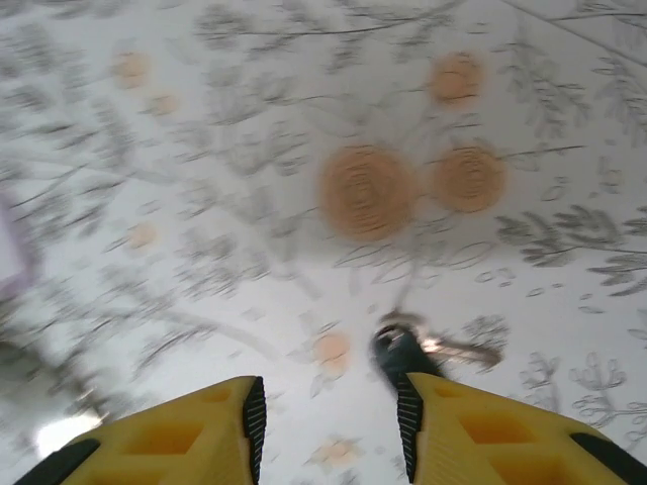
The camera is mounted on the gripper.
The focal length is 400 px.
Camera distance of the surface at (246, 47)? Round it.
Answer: Its depth is about 16 cm.
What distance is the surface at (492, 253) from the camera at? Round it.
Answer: Looks like 16 cm.
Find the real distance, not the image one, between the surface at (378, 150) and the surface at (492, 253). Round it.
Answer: roughly 6 cm
